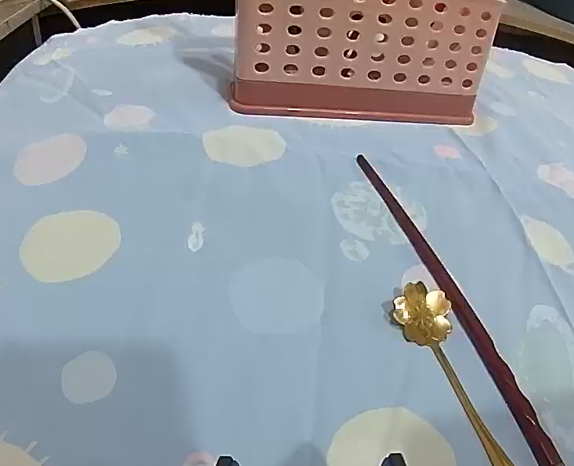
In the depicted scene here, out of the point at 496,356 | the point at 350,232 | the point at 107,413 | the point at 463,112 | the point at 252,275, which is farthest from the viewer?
the point at 463,112

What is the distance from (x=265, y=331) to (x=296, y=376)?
0.080ft

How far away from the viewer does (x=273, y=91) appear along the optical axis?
323 millimetres

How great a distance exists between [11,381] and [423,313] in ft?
0.568

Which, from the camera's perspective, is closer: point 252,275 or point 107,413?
point 107,413

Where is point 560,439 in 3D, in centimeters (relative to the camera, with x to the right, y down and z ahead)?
(11.1, 7.8, 15.8)

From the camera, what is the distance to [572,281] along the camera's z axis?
225 millimetres

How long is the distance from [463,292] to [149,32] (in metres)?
0.420

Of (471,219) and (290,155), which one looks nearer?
(471,219)

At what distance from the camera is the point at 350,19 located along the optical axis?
0.963 feet

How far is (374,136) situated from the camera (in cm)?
31.3

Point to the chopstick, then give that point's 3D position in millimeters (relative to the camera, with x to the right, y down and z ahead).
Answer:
[472, 326], at (82, 39, 198)

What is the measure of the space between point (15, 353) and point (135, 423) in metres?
0.066

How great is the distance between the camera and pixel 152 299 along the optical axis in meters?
0.201

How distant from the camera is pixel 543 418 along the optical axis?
0.542 feet

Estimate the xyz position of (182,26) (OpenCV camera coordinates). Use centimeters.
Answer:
(-11.2, -22.8, 48.3)

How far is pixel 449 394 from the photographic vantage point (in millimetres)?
173

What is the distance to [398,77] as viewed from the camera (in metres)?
0.326

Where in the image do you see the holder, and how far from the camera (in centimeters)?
[354, 30], 29.7 centimeters

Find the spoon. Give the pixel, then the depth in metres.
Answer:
(453,381), 0.177 metres
